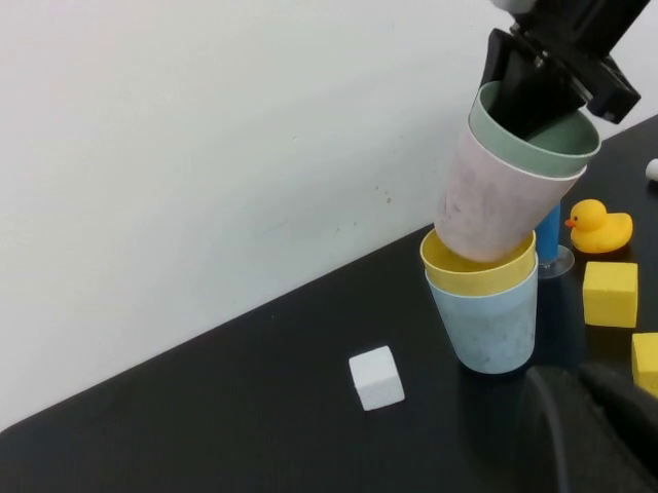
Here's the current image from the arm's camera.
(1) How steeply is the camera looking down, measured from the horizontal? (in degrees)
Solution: approx. 29 degrees
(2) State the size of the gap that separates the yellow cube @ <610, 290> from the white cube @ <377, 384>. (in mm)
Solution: approx. 152 millimeters
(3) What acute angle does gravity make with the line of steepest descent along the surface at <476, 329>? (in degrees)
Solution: approx. 9 degrees
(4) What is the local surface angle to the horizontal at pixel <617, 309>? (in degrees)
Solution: approx. 84 degrees
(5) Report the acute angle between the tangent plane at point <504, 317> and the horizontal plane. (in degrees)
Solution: approx. 81 degrees
